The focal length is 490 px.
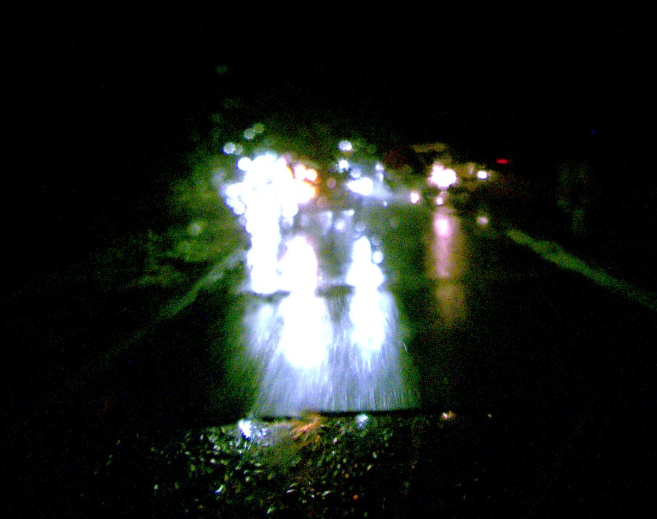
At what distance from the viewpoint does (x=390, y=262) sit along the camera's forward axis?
787 centimetres

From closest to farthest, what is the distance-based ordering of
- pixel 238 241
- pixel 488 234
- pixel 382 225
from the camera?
pixel 488 234
pixel 238 241
pixel 382 225

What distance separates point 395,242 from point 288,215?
6.08m

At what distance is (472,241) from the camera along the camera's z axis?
9.11m

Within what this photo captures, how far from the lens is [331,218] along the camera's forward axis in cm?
1187

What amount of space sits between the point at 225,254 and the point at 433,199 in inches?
287

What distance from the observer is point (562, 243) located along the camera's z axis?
300 inches

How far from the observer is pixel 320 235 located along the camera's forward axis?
11.8m

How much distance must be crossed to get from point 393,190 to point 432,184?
257cm

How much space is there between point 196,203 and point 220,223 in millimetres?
5469

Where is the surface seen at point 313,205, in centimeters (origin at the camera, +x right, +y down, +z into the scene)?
(-34, -128, 1190)

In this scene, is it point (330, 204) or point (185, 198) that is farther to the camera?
point (185, 198)

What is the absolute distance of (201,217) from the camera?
14.9 meters

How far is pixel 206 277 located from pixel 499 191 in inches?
521

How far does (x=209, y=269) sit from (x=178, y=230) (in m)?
5.22

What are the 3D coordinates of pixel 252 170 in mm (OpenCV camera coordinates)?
(-3744, -4417, 25207)

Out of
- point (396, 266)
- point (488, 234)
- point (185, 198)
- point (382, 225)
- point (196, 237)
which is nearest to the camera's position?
point (396, 266)

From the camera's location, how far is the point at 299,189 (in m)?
12.1

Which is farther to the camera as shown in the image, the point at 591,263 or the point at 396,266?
the point at 396,266

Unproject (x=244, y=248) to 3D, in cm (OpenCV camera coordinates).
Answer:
(-152, -24, 984)

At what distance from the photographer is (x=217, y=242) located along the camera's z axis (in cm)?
1005

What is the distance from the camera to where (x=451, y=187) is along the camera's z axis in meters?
15.4

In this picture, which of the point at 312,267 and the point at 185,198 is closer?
the point at 312,267
